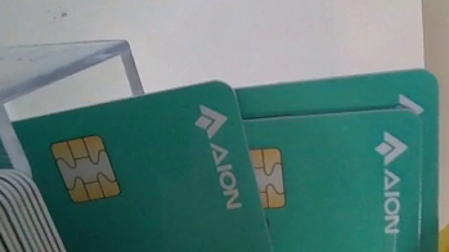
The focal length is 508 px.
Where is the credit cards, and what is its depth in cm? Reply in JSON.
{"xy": [340, 201], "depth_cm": 8.3}
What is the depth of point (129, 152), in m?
0.078
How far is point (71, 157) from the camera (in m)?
0.078
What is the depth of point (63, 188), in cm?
8.0
